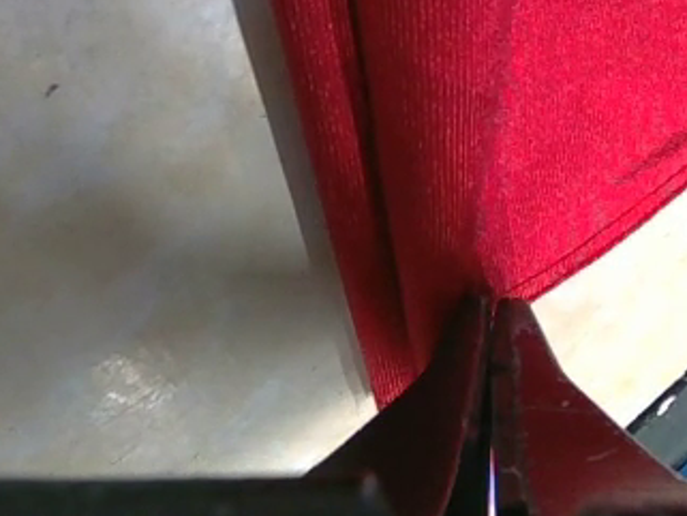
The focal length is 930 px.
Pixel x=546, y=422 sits 92 millimetres from the camera.
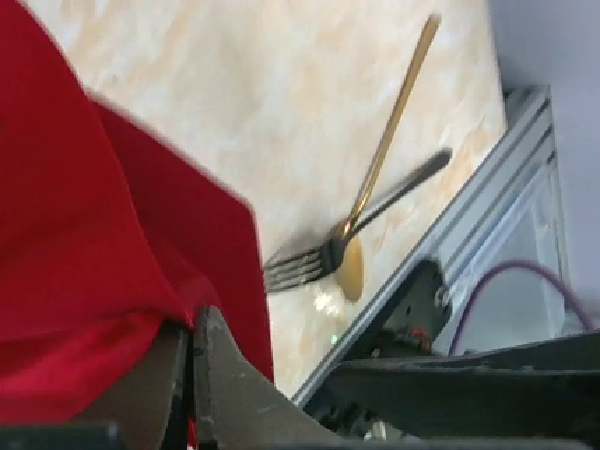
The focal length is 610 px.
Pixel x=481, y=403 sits 191 millimetres from the camera.
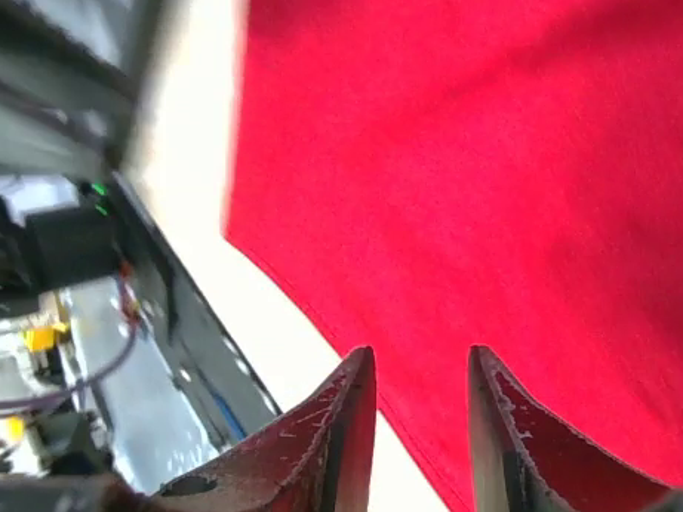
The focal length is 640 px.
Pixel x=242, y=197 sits 297 millimetres from the camera.
